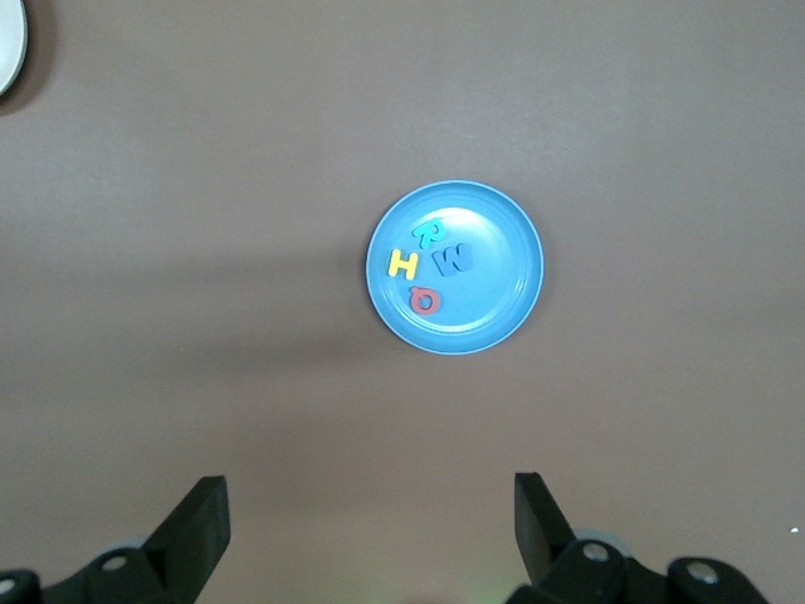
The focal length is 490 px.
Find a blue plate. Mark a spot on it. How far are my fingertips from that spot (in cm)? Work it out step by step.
Where the fingertips would meet: pixel (373, 481), depth ≈ 16.4 cm
Blue plate: pixel (454, 258), depth ≈ 55.5 cm
Forward = object depth − fingertip depth = 55.5 − 16.4 = 39.1 cm
Right of the fingertips ≈ 6.7 cm
Down from the fingertips ≈ -11.1 cm
Straight-line distance = √(forward² + right² + down²) = √(39.1² + 6.7² + (-11.1)²) = 41.2 cm
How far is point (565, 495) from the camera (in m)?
0.629
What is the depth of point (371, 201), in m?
0.551
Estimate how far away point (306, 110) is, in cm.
53.1
